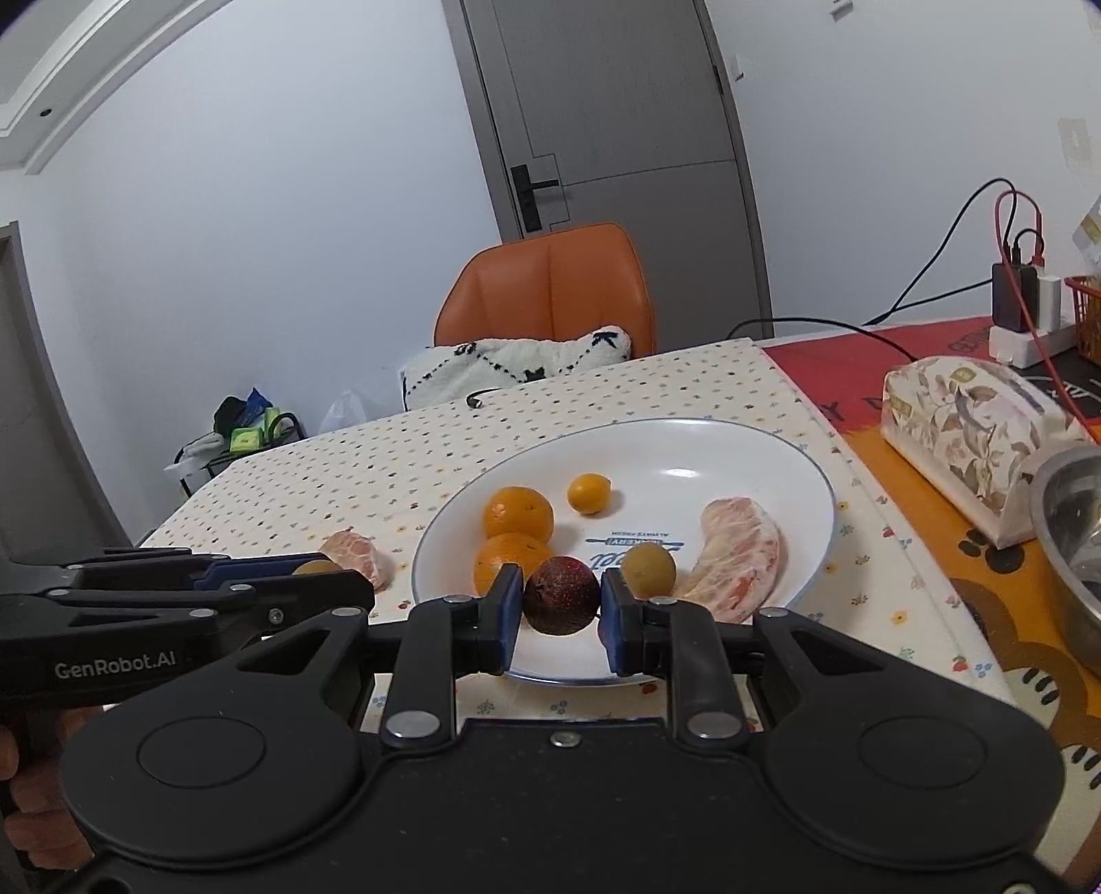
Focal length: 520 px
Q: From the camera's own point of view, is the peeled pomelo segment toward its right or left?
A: Right.
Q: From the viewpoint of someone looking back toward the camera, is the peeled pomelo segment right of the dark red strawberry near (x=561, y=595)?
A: No.
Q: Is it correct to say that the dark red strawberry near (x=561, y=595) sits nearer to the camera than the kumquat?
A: Yes.
